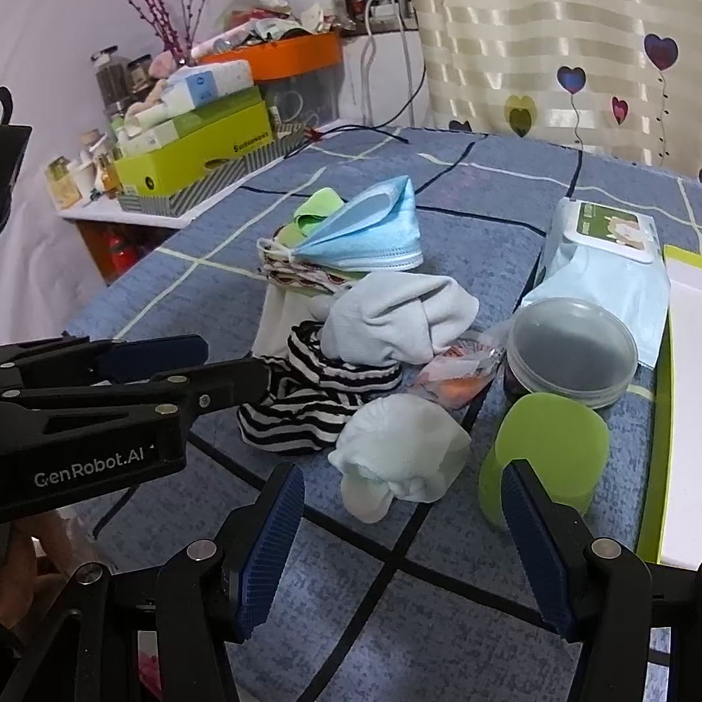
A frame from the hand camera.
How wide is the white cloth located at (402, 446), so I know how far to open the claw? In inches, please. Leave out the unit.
2.3
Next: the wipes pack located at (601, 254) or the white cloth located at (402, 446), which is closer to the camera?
white cloth
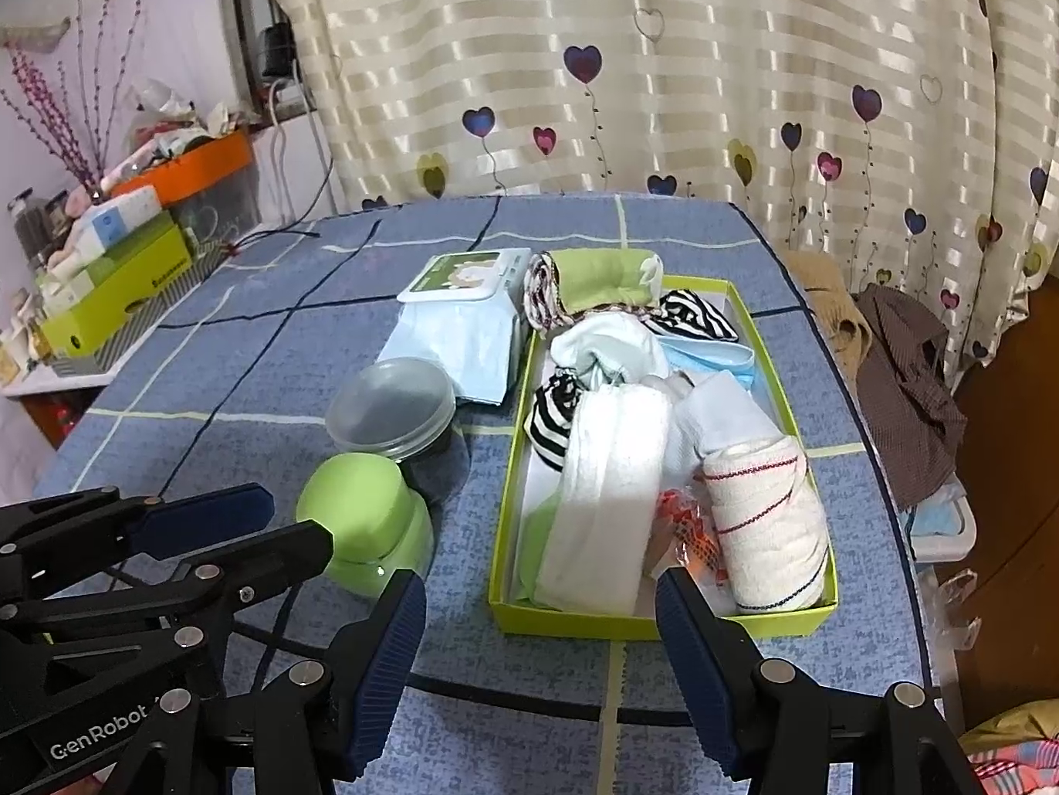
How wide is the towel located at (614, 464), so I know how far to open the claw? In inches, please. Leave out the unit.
1.7
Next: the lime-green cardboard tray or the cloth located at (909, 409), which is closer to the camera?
lime-green cardboard tray
